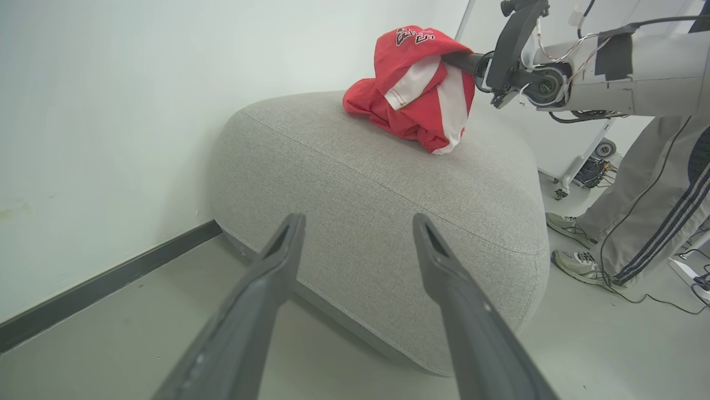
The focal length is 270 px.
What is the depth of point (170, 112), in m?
0.40
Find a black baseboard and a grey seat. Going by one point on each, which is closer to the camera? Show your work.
Black baseboard: at (111, 278), depth ≈ 43.8 cm
Grey seat: at (377, 184), depth ≈ 35.9 cm
Depths: 35.9 < 43.8
Closer: grey seat
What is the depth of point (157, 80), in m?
0.36
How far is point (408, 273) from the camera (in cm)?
35.0
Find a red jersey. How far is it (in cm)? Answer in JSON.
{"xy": [422, 83], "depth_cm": 35.2}
